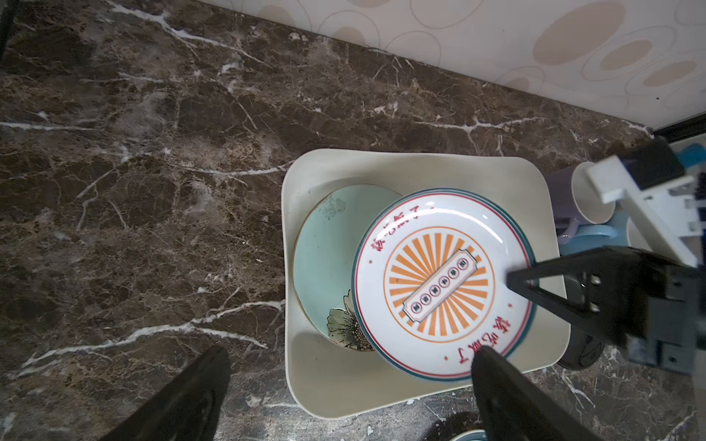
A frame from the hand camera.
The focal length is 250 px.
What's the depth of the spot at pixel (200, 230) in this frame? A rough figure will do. Approximately 12 inches
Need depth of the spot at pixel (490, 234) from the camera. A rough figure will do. Approximately 10 inches
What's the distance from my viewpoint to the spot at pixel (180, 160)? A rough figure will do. Approximately 12 inches
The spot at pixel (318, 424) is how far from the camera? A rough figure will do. Approximately 12 inches
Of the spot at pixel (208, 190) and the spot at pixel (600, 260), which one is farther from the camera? The spot at pixel (208, 190)
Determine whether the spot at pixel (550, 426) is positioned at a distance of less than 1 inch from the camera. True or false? False
